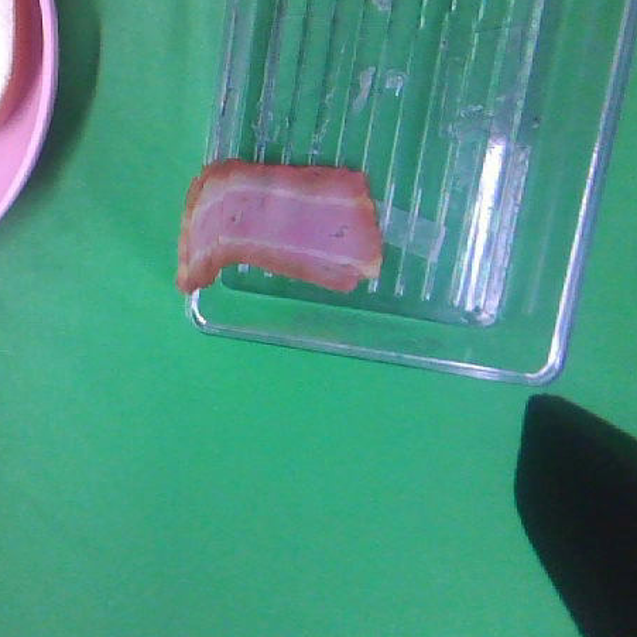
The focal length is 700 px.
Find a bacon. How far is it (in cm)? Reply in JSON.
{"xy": [293, 222], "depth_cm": 28.8}
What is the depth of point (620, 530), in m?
0.092
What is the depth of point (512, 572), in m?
0.313
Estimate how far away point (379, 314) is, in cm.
29.7
